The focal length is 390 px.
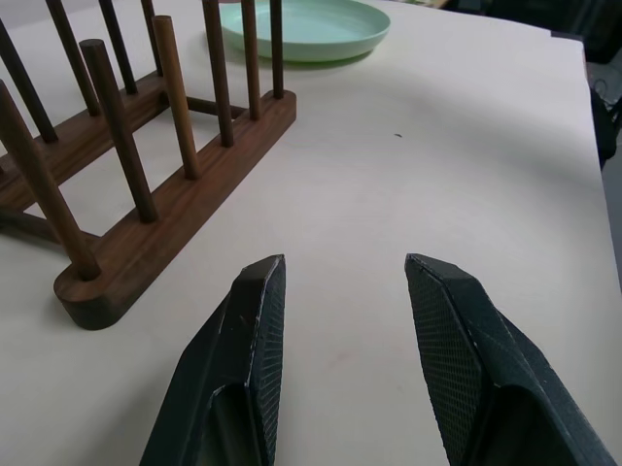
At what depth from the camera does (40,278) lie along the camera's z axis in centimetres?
17.9

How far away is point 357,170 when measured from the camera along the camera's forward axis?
0.255 m

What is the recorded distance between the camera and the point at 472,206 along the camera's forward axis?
230 millimetres

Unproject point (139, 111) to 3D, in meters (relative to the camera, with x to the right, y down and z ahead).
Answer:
(-0.132, -0.095, 0.288)

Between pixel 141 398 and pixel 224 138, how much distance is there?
153mm

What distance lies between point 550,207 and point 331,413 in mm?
188

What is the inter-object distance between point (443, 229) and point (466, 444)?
0.158 meters

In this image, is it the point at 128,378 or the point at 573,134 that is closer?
the point at 128,378

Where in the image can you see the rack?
(147, 175)

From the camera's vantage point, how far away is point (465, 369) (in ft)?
0.221

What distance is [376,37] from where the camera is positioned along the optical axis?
0.387m

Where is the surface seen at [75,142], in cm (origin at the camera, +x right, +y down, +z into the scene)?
(-15.4, -6.1, 24.4)

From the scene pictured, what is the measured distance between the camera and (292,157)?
26.4cm

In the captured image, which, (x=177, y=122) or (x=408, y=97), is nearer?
(x=177, y=122)

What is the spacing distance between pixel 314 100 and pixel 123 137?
20.3cm

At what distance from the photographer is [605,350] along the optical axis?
0.530 feet

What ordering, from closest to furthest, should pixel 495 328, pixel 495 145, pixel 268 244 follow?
pixel 495 328 < pixel 268 244 < pixel 495 145

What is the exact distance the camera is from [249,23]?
0.223 meters
